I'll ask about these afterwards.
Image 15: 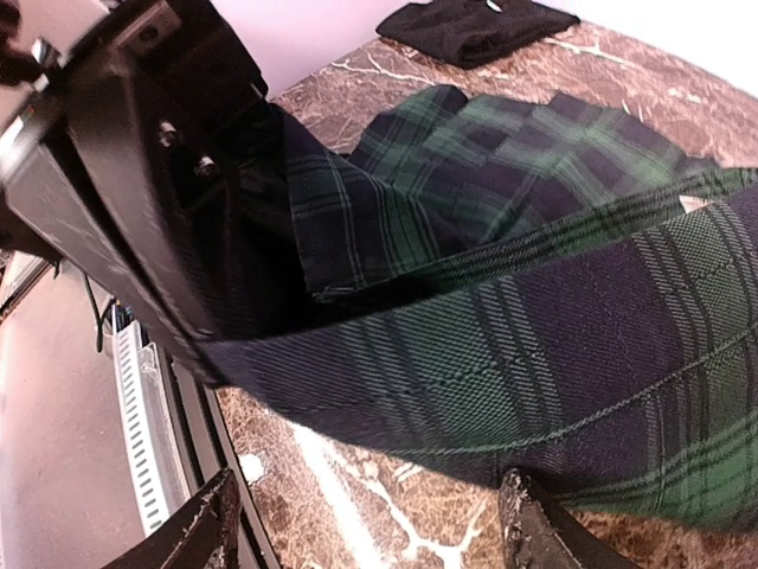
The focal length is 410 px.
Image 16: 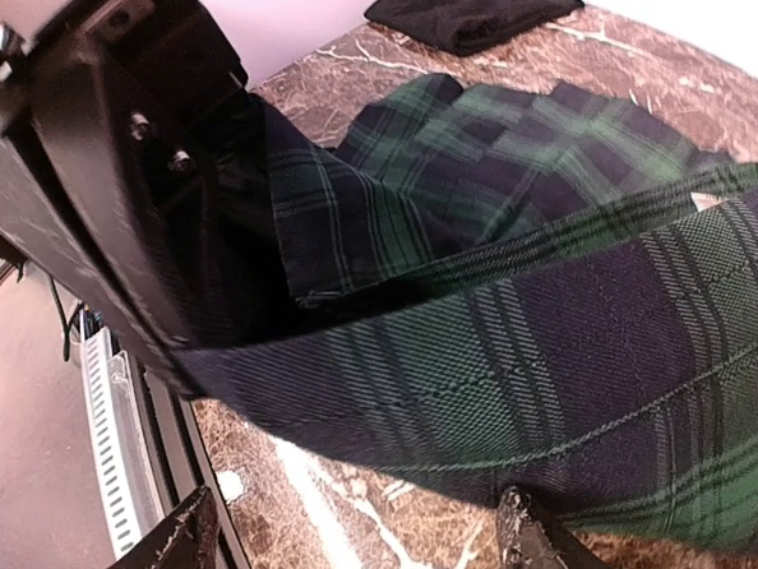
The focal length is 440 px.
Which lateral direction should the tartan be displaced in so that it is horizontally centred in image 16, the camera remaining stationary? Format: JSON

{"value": "left"}

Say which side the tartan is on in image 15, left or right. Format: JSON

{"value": "right"}

